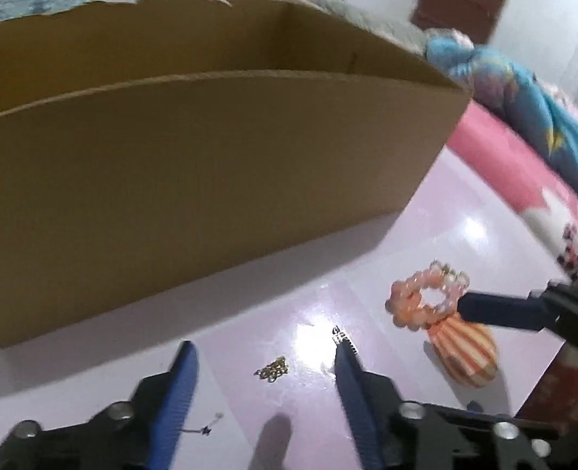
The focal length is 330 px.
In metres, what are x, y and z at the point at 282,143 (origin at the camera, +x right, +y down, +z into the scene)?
(-0.002, -0.036, 0.128)

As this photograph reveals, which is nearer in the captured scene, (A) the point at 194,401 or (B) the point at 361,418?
(B) the point at 361,418

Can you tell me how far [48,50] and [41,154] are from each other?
0.214 metres

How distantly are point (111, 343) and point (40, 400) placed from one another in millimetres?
44

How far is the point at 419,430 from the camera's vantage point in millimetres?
66

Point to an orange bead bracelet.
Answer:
(425, 299)

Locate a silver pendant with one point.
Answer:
[340,337]

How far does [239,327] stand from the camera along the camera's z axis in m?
0.152

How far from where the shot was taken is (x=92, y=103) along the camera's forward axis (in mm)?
74

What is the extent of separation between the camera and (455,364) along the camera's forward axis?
0.167m

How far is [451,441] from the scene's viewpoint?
0.061 metres

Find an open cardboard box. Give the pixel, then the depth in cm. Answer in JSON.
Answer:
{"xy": [166, 192], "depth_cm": 11.4}

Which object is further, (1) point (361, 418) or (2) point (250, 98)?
(2) point (250, 98)

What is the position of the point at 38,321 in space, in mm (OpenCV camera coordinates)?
(-111, 36, 113)

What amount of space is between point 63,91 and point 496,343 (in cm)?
39.4

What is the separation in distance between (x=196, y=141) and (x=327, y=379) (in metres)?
0.118

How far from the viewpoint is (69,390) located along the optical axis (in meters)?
0.107

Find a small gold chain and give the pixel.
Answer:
[270,369]

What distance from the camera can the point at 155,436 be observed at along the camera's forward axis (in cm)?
6.3

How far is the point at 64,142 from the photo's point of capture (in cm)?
7.6

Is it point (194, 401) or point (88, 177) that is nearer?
point (88, 177)
